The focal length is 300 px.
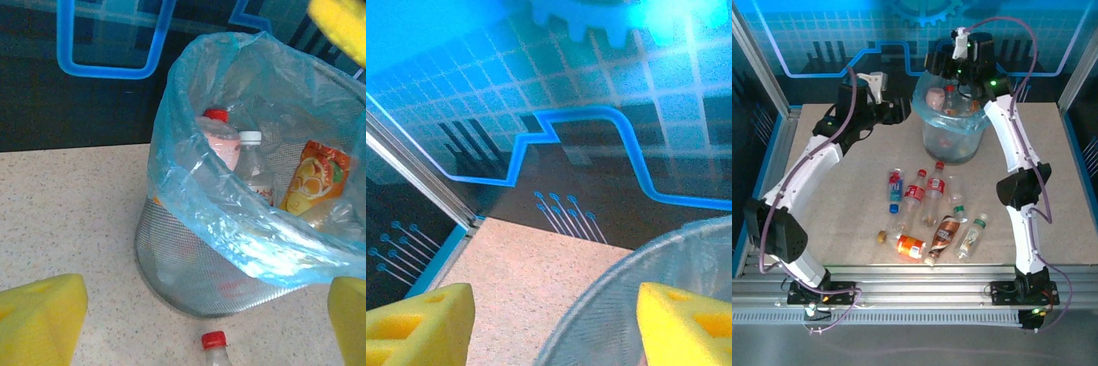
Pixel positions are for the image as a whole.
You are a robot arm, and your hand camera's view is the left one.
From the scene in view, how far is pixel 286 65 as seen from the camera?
0.329 m

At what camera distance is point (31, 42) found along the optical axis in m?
0.344

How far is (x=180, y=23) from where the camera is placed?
1.270ft

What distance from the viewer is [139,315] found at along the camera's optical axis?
0.388 m

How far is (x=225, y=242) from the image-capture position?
0.193 m

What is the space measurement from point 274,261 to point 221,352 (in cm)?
22.7

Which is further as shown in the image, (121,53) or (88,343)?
(121,53)

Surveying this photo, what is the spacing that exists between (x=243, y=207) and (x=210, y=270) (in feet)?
0.399

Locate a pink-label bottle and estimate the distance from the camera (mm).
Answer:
[221,141], 273 mm

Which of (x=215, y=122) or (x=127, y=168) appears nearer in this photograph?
(x=215, y=122)

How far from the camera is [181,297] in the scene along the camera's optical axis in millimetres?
356

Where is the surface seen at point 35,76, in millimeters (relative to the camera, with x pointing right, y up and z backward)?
(-184, 133, -380)

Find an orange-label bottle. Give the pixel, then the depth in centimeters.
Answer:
(313, 175), 32.4 centimeters

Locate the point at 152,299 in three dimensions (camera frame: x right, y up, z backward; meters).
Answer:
(-0.040, -0.158, -0.405)

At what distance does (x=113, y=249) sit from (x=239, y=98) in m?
0.268

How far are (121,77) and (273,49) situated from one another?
0.214 m

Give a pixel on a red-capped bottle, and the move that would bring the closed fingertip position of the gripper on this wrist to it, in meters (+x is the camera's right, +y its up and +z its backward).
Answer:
(213, 343), offset (0.030, -0.160, -0.261)

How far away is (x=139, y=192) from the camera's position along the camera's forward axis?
1.629ft

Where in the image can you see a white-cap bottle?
(252, 164)

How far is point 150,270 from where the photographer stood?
37.0 centimetres
